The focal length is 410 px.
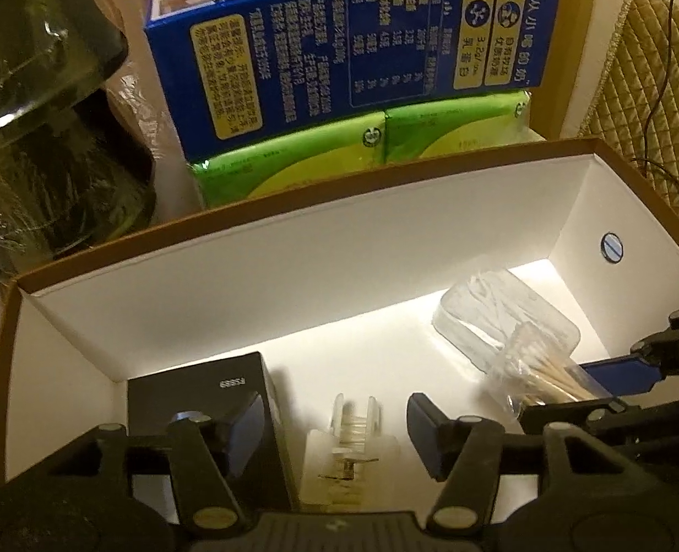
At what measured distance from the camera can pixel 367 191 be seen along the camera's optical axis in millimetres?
192

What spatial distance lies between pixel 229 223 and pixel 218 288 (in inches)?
1.73

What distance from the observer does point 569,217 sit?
0.258m

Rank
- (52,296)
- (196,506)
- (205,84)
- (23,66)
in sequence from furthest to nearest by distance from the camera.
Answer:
(205,84) > (52,296) > (23,66) > (196,506)

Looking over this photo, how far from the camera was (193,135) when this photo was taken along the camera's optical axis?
22.0 cm

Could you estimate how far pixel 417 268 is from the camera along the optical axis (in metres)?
0.249

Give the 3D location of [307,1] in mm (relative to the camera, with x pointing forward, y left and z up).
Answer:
(184, 17, 148)

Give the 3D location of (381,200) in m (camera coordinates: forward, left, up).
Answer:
(0.198, -0.020, 0.037)

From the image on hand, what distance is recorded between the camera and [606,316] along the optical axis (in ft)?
0.795

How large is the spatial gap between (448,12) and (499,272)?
175 millimetres

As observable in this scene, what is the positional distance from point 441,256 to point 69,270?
209 millimetres

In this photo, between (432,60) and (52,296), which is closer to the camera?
(52,296)

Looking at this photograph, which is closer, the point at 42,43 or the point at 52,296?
the point at 42,43

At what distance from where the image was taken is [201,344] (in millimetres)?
240

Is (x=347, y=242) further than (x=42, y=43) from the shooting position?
Yes

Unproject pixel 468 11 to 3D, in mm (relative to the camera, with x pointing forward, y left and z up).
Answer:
(217, -83, 173)

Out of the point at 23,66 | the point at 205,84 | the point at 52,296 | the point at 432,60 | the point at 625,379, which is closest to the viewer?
the point at 23,66

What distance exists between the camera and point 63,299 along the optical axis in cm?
17.6

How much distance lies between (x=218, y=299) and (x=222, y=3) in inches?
6.28

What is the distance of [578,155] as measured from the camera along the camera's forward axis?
21.3 centimetres

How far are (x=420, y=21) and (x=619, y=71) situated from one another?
0.641 metres

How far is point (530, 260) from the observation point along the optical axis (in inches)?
11.38
